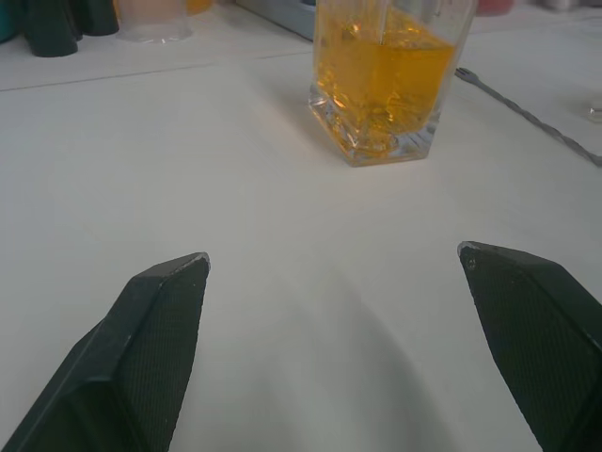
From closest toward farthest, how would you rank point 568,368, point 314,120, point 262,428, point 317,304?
1. point 568,368
2. point 262,428
3. point 317,304
4. point 314,120

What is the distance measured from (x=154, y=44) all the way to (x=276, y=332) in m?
0.35

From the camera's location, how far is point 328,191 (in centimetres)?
20.3

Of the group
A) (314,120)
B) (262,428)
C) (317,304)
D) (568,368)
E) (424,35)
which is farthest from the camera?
(314,120)

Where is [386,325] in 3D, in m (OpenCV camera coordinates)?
(0.032, 0.038, 0.140)

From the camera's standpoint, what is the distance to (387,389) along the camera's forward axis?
0.400 ft

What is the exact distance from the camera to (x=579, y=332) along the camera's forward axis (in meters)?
0.06

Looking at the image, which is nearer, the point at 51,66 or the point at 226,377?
the point at 226,377

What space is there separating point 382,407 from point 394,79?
157mm

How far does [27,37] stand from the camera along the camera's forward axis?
30.6 cm

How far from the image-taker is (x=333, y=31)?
0.22m

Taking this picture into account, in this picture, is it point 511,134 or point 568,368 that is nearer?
point 568,368

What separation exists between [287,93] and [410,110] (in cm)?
11.9

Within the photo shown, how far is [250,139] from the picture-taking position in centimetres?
23.9

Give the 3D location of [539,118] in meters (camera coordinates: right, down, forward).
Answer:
(0.187, -0.084, 0.288)

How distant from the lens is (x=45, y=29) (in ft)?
1.00

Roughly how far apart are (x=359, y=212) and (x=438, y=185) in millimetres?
57

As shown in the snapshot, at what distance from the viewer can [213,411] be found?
10.9 cm

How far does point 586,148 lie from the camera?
257 millimetres

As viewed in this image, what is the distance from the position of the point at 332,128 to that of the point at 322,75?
36 millimetres

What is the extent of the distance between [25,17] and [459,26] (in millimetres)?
328

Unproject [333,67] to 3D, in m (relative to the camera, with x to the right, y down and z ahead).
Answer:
(0.020, -0.098, 0.229)

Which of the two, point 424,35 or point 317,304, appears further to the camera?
point 424,35
